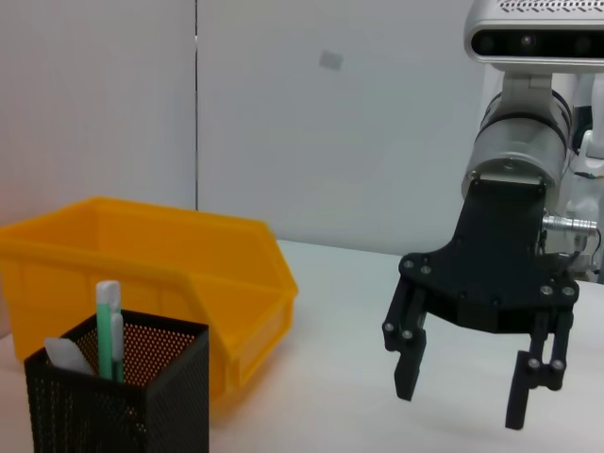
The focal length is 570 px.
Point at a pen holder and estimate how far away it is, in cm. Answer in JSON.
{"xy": [118, 397], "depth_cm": 28.3}
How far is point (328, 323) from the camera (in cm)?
59.9
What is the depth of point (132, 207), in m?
0.56
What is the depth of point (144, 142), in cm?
73.6
